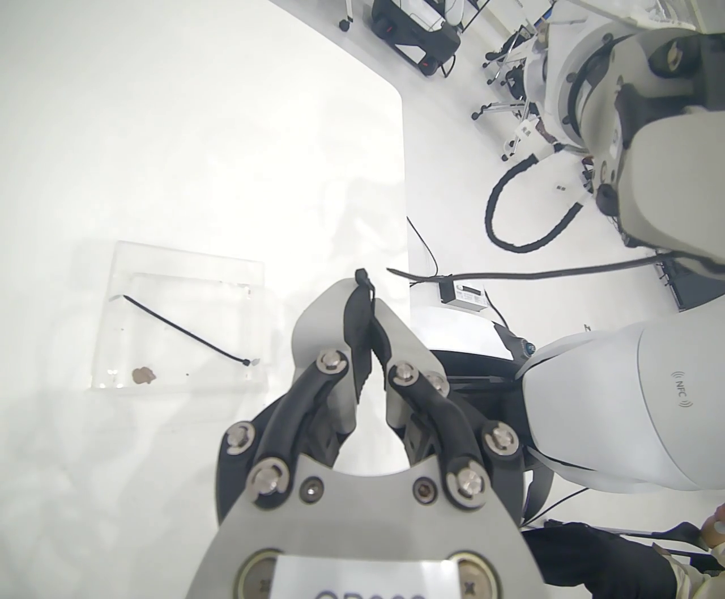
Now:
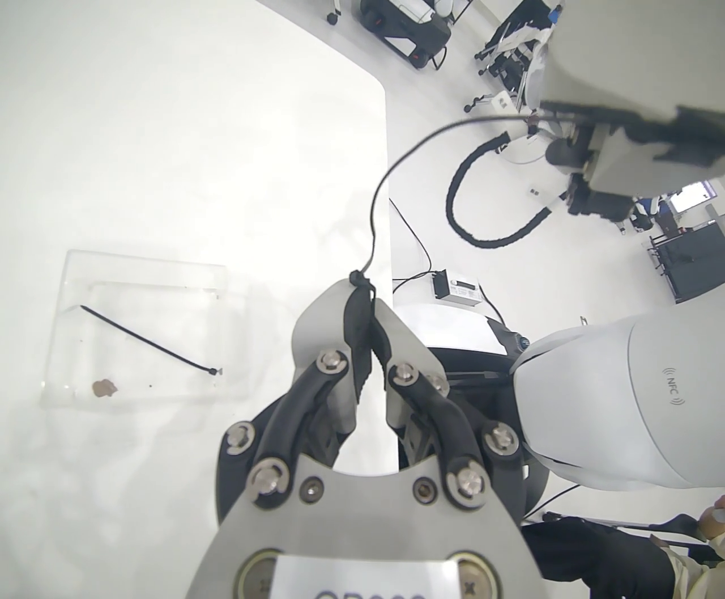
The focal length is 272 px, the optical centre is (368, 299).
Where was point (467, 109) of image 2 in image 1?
[474, 116]
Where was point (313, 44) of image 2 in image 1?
[335, 51]
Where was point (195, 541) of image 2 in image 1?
hidden
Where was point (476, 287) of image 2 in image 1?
[481, 292]
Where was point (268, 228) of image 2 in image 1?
[294, 227]
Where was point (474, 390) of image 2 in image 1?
[480, 394]
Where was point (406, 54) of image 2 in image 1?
[416, 62]
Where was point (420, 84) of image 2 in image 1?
[429, 91]
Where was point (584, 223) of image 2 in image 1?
[589, 232]
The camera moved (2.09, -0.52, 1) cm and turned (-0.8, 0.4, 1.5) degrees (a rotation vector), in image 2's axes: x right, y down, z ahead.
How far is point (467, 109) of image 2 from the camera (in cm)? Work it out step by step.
In image 1: (474, 116)
Lens distortion: small
Without the rotation = (474, 116) rotated by (0.8, -0.4, -1.5) degrees = (468, 108)
Disparity in x = 468 - 467 = 1 px, too small to triangulate
Estimated depth ≈ 229.9 cm
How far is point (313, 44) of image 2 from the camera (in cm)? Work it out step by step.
In image 1: (335, 51)
Lens distortion: too large to triangulate
Estimated depth ≈ 42.6 cm
